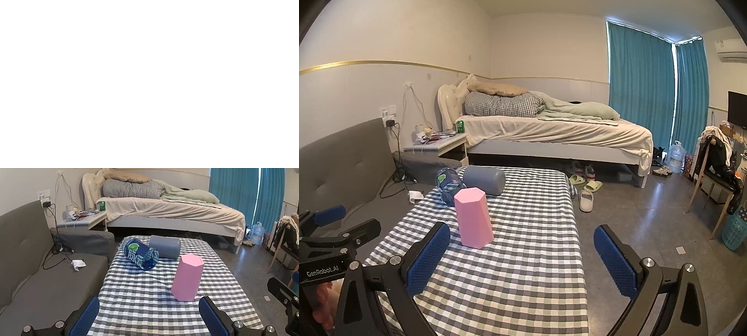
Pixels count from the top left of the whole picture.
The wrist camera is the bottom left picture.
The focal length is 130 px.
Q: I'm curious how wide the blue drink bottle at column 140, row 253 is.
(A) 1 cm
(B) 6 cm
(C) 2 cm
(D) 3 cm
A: B
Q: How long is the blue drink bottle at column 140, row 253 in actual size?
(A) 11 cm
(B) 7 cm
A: A
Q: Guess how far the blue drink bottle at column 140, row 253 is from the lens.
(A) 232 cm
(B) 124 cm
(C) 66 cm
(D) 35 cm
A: D
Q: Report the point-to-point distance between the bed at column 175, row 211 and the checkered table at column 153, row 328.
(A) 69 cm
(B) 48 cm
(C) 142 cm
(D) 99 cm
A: C
